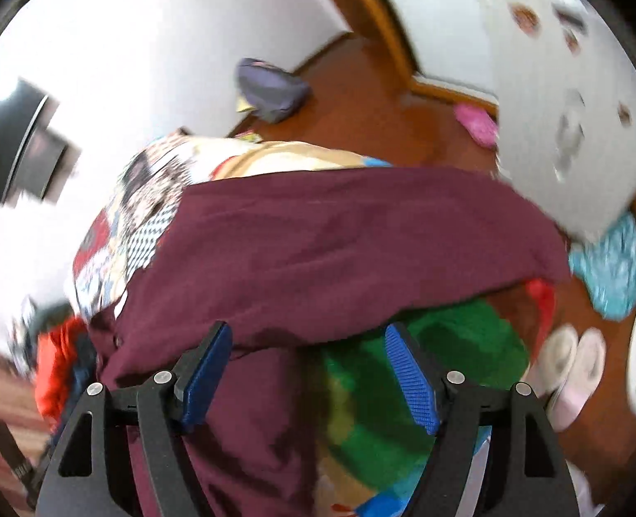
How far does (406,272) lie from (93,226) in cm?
99.1

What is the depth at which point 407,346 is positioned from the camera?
89mm

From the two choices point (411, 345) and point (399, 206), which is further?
point (399, 206)

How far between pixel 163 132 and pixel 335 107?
1.03 meters

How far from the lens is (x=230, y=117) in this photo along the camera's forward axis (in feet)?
4.64

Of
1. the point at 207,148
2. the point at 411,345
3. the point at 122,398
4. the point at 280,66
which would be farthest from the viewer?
the point at 280,66

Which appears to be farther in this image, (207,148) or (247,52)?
(247,52)

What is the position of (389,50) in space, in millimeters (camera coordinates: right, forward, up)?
(451, 1112, 1258)

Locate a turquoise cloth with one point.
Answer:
(611, 270)

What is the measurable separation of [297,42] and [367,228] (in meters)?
1.88

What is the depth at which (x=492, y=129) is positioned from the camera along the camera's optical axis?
61.1 centimetres

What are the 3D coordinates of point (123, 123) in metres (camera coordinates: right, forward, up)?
(-1.110, 0.992, 0.791)

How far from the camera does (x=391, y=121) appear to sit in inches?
34.87

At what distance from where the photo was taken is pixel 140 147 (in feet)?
3.77

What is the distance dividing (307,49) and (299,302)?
196.2 cm

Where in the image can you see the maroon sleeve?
(335, 253)

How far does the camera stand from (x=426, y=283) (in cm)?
14.7

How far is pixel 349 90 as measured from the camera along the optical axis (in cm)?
109.5

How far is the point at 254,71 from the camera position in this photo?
1.14 m
